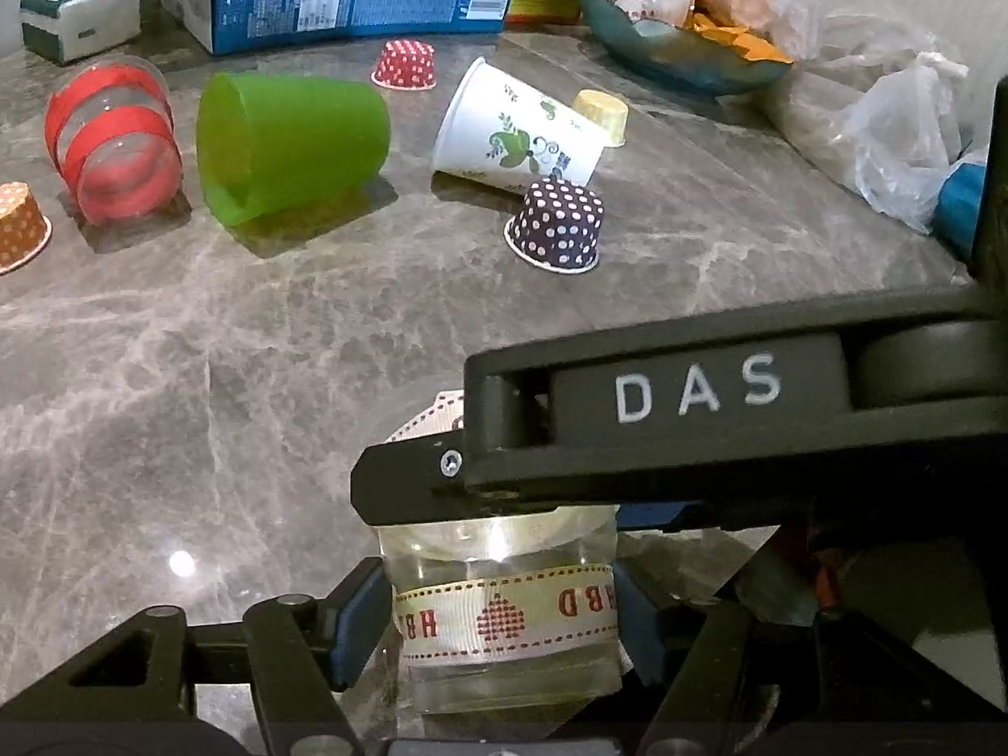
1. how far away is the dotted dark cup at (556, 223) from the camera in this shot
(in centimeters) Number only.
26.6
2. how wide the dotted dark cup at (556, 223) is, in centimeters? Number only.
4.2
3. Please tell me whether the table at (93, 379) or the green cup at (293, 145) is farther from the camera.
green cup
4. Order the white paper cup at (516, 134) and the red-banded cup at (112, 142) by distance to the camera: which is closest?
red-banded cup
